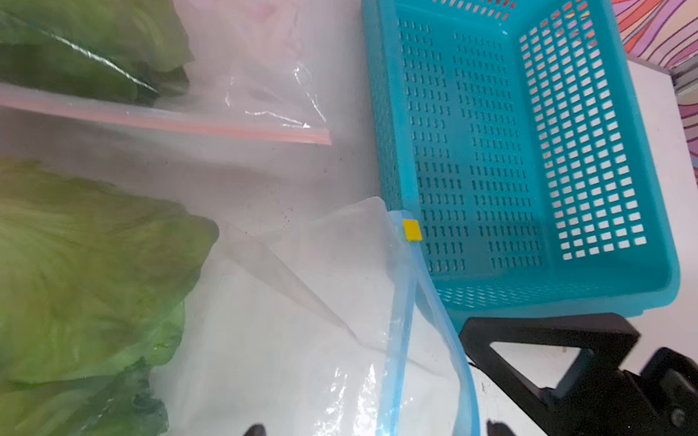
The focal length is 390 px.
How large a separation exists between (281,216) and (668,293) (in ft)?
1.05

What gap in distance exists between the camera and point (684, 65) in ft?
2.02

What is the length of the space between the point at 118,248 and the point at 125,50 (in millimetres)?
105

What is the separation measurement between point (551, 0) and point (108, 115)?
1.443ft

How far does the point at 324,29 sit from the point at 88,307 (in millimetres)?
298

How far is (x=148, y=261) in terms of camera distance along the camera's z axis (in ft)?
0.66

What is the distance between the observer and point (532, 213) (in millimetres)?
402

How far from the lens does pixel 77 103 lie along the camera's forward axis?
0.744 ft

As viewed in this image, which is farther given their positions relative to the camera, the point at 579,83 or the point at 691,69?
the point at 691,69

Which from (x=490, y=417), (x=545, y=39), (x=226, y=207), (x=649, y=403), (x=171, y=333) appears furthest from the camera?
(x=545, y=39)

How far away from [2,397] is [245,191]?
178 mm

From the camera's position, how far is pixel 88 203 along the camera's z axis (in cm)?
21.0

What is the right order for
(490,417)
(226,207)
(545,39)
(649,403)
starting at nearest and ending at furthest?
(649,403) < (226,207) < (490,417) < (545,39)

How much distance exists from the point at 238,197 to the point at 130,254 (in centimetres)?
11.3

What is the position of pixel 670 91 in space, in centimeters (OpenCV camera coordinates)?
(50.7, -18.6, 57.6)

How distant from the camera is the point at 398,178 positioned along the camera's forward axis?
0.841ft

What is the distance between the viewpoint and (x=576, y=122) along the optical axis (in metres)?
0.39

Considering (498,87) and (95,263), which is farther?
(498,87)

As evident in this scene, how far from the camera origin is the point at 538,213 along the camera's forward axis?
1.327 feet

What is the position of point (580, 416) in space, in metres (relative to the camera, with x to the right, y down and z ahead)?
(0.111, 0.089, 0.175)

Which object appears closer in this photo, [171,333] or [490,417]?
[171,333]

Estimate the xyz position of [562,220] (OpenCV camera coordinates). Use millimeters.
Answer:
(226, 2, 391)

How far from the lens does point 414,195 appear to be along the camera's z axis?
0.25 metres
